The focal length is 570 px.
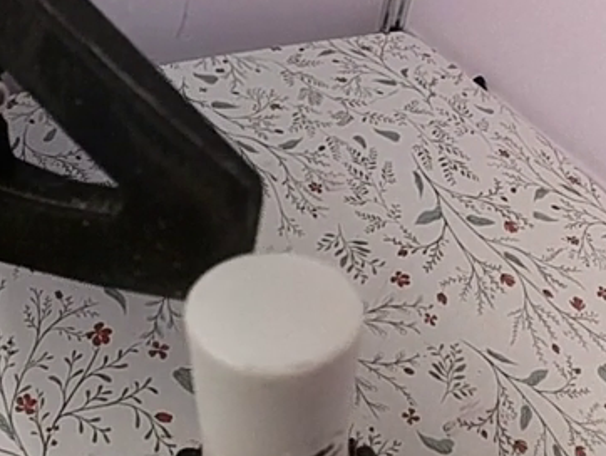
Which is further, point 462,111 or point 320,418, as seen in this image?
point 462,111

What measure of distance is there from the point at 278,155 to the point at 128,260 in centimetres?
52.0

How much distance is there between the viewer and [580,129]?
2.166 ft

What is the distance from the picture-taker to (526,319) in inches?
18.52

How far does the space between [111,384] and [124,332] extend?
0.148 ft

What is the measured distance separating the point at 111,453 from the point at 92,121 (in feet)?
1.11

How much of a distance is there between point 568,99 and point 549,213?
0.601 feet

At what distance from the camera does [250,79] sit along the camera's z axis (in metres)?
0.67

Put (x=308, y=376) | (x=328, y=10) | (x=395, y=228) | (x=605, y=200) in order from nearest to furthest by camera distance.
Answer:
(x=308, y=376) → (x=395, y=228) → (x=605, y=200) → (x=328, y=10)

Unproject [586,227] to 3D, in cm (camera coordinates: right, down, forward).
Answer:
(30.9, 0.4, 57.2)

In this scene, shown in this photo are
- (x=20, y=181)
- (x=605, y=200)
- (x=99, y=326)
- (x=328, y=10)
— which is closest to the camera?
(x=20, y=181)

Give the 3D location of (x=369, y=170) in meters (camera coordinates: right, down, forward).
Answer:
(0.068, -0.059, 0.583)

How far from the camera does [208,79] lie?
2.160ft

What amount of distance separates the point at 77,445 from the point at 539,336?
1.220 feet

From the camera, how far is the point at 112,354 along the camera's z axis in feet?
1.28

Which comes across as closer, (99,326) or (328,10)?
(99,326)

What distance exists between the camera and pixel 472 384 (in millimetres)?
418

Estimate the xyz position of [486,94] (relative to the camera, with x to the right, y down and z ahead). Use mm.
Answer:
(253, -178, 741)

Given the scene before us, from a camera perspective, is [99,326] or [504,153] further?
[504,153]

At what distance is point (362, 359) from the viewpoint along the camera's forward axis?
1.383ft

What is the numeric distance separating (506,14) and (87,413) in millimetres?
686

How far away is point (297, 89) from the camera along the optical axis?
2.203ft

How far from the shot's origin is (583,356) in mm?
449
